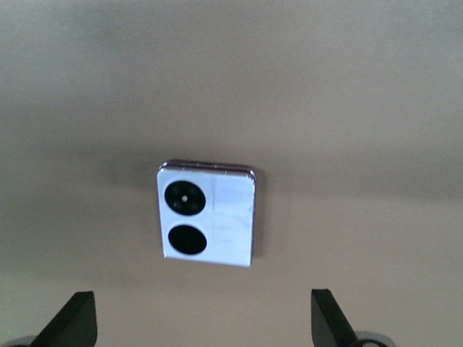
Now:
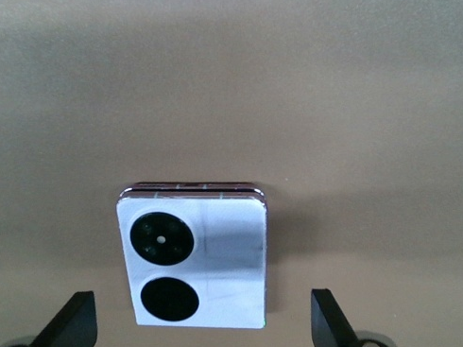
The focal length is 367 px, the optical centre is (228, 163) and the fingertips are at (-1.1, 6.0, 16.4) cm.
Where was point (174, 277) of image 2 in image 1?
[191, 225]
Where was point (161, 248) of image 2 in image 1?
[184, 204]
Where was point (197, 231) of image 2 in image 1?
[208, 195]
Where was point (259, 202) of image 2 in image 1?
[250, 180]
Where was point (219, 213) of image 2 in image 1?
[223, 184]
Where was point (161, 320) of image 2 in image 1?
[180, 254]
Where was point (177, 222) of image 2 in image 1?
[195, 188]
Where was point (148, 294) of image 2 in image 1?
[173, 235]
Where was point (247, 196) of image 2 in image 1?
[243, 174]
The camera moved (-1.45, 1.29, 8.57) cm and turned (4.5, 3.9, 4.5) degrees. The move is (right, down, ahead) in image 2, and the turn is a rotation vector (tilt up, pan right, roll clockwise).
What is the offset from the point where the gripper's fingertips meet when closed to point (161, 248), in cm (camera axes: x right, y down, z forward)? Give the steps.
Same point in image 1: (184, 204)
Lens distortion: small
With the camera's turn undone = (184, 204) rotated by (-4.5, -3.9, -4.5) degrees = (162, 238)
Parallax in y = 238 - 248 = -10 px
Pixels from centre = 238 - 163 = 75 px
Depth = (focal length × move down - pixels from centre × move ahead) / parallax = (367 × 1.29 - 75 × 8.57) / (-10) = (473.43 - 642.75) / (-10) = -169.32 / (-10) = 16.9 cm
Right of the camera = (x - centre x) × depth / focal length = (161 - 228) × 16.9 / 367 = -3.1 cm
Down from the camera = (y - centre y) × depth / focal length = (248 - 163) × 16.9 / 367 = 3.9 cm
From the fingertips = (right, down, depth) - fingertips = (-3.1, 3.9, 16.9) - (-1.1, 6.0, 16.4) = (-2.0, -2.1, 0.5) cm
Between the fingers? no
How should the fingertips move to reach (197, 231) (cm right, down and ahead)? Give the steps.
Same point in image 1: (208, 195)
Lens distortion: small, but there's too little parallax to triangulate reliably
Depth by eye ≈ 17.4 cm
Right of the camera = (x - centre x) × depth / focal length = (197 - 228) × 17.4 / 367 = -1.5 cm
Down from the camera = (y - centre y) × depth / focal length = (231 - 163) × 17.4 / 367 = 3.2 cm
From the fingertips = (right, down, depth) - fingertips = (-1.5, 3.2, 17.4) - (-1.1, 6.0, 16.4) = (-0.4, -2.8, 1.0) cm
Between the fingers? no
